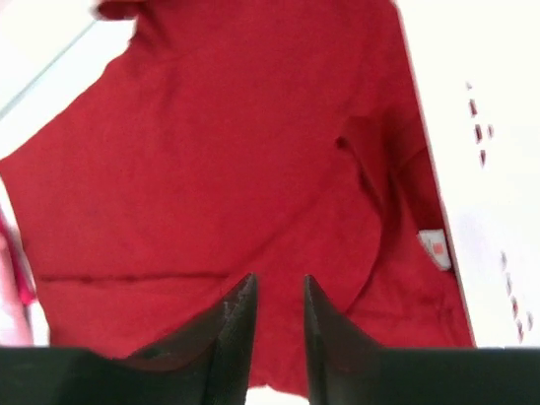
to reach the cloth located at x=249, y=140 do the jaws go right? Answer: no
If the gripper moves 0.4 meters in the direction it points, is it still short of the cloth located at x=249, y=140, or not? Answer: no
